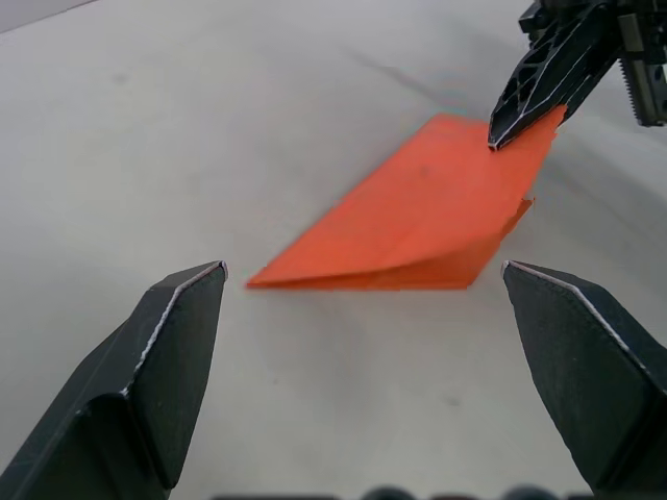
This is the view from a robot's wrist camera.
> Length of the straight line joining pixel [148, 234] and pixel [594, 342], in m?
It's about 0.154 meters.
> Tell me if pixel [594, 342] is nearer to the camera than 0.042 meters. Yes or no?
no
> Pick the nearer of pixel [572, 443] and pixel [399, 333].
Closer: pixel [572, 443]
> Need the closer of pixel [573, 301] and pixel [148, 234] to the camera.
Pixel [573, 301] sits closer.
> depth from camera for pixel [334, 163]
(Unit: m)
0.212 meters from the camera.
